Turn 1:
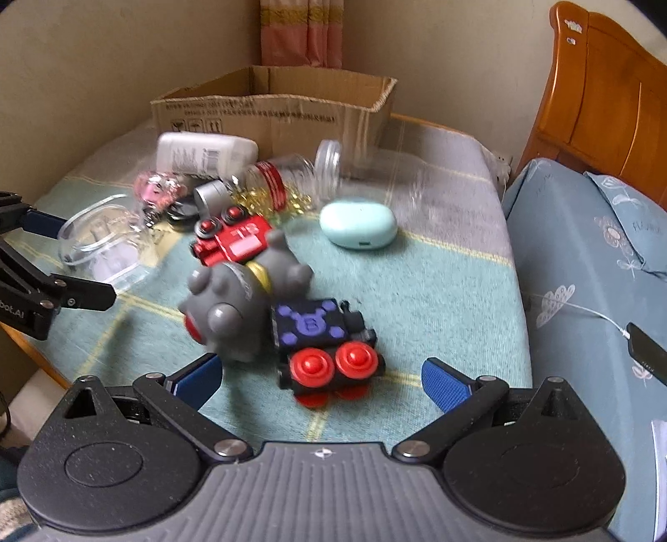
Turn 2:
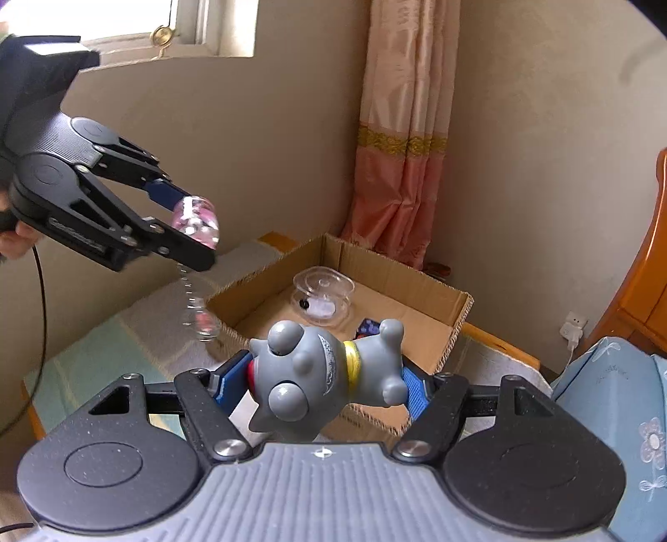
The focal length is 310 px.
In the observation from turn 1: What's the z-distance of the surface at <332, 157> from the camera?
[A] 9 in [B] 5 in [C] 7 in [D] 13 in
[A]
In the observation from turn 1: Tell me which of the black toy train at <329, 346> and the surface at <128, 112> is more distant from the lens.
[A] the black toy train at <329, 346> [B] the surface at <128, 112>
[B]
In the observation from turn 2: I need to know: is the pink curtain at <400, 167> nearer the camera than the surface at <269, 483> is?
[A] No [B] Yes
[A]
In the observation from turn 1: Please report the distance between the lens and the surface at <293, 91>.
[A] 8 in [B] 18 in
[B]
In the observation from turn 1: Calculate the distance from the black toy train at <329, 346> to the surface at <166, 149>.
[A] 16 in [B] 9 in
[B]
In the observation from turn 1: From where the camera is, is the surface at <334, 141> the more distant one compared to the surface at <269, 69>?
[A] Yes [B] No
[B]
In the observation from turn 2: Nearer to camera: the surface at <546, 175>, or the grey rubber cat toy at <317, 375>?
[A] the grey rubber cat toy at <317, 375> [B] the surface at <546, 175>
[A]
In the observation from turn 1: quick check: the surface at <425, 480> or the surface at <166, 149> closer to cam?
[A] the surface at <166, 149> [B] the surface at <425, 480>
[B]
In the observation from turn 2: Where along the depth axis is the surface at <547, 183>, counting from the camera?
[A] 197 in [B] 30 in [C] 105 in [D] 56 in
[B]
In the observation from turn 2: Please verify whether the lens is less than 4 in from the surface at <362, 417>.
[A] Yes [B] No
[B]
